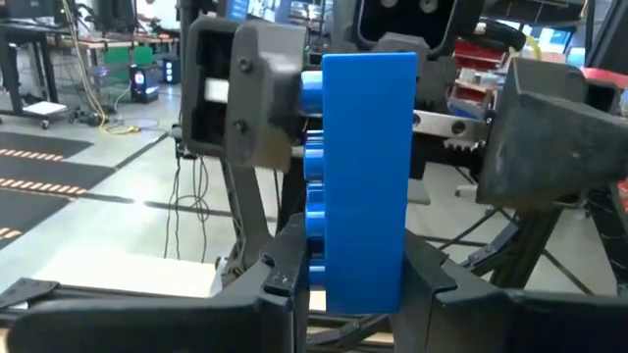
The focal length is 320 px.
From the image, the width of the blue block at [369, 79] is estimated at 0.02 m.
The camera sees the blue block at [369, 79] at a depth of 0.07 m.
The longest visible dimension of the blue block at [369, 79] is 0.06 m.
